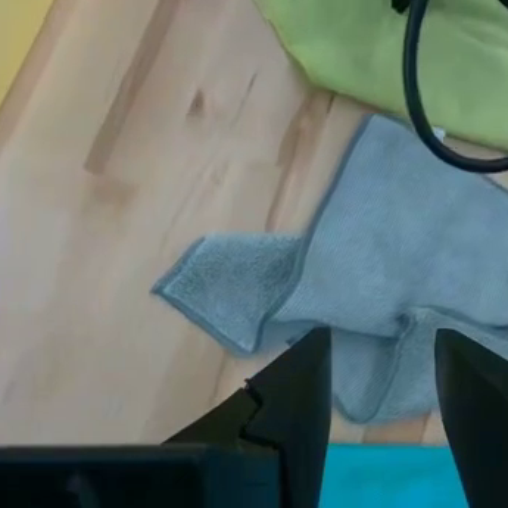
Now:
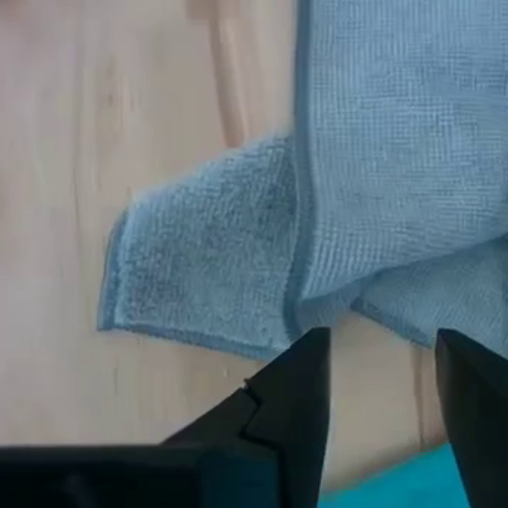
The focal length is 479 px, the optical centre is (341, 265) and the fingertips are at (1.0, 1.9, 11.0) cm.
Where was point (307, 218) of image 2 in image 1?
[294, 282]
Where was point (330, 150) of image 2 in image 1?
[317, 255]
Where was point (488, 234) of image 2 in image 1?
[374, 331]
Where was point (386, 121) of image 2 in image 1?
[349, 254]
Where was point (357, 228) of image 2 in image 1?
[313, 297]
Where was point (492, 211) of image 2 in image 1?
[381, 320]
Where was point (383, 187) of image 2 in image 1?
[334, 284]
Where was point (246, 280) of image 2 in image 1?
[242, 300]
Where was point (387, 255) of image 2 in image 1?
[322, 317]
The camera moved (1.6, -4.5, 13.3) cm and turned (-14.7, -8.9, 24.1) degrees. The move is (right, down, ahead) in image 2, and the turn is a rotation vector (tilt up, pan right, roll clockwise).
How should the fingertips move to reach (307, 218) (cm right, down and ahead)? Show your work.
Same point in image 1: (294, 282)
Lens distortion: small
Without the rotation = (294, 282) rotated by (14.7, 8.9, -24.1) degrees = (352, 163)
Parallax in y = 163 - 218 = -55 px
Pixels from centre = 163 - 265 = -102 px
Depth = (focal length × move down - pixels from centre × move ahead) / parallax = (479 × (-4.5) - (-102) × 13.3) / (-55) = (-2155.5 - (-1356.6)) / (-55) = -798.9 / (-55) = 14.5 cm
Right of the camera = (x - centre x) × depth / focal length = (307 - 341) × 14.5 / 479 = -1.0 cm
Down from the camera = (y - centre y) × depth / focal length = (218 - 265) × 14.5 / 479 = -1.4 cm
From the fingertips = (right, down, depth) - fingertips = (-1.0, -1.4, 14.5) - (1.0, 1.9, 11.0) = (-2.0, -3.3, 3.5) cm
Would the fingertips close on that exact spot? no
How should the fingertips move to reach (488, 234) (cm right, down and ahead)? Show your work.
Same point in image 1: (374, 331)
Lens distortion: small
Without the rotation = (374, 331) rotated by (14.7, 8.9, -24.1) degrees = (447, 175)
Parallax in y = 175 - 234 = -59 px
Pixels from centre = 175 - 265 = -90 px
Depth = (focal length × move down - pixels from centre × move ahead) / parallax = (479 × (-4.5) - (-90) × 13.3) / (-59) = (-2155.5 - (-1197)) / (-59) = -958.5 / (-59) = 16.2 cm
Right of the camera = (x - centre x) × depth / focal length = (488 - 341) × 16.2 / 479 = 5.0 cm
Down from the camera = (y - centre y) × depth / focal length = (234 - 265) × 16.2 / 479 = -1.0 cm
From the fingertips = (right, down, depth) - fingertips = (5.0, -1.0, 16.2) - (1.0, 1.9, 11.0) = (4.0, -2.9, 5.2) cm
Would the fingertips close on that exact spot? no
